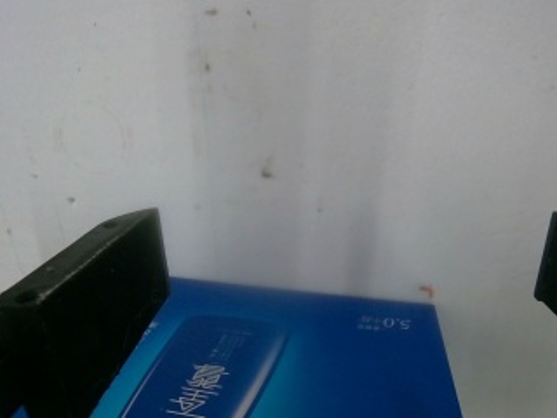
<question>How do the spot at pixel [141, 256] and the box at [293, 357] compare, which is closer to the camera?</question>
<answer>spot at pixel [141, 256]</answer>
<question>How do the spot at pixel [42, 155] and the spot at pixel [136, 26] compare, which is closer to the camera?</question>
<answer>spot at pixel [136, 26]</answer>
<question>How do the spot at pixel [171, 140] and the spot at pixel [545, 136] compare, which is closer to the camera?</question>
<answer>spot at pixel [545, 136]</answer>
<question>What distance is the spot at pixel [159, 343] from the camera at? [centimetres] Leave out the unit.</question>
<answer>22</answer>
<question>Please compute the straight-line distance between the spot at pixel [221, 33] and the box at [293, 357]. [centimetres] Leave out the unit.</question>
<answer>19</answer>
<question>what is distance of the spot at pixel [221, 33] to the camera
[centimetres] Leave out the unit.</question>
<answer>23</answer>
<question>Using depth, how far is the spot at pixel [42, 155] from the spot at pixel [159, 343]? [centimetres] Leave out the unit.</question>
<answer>17</answer>
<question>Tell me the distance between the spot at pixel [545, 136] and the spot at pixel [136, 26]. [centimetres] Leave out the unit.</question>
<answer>26</answer>
